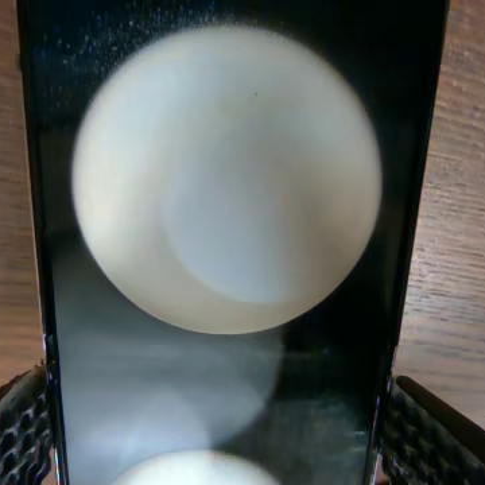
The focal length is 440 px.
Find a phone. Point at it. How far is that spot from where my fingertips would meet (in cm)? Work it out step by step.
Where the fingertips would meet: at (221, 398), depth ≈ 9.5 cm
Phone: at (256, 398), depth ≈ 8.7 cm
Forward = object depth - fingertip depth = 8.7 - 9.5 = -0.8 cm
Right of the fingertips ≈ 0.7 cm
Down from the fingertips ≈ -0.3 cm
Total distance = √(forward² + right² + down²) = √((-0.8)² + 0.7² + (-0.3)²) = 1.1 cm
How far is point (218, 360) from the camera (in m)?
0.083
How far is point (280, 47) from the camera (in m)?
0.062
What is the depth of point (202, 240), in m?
0.073
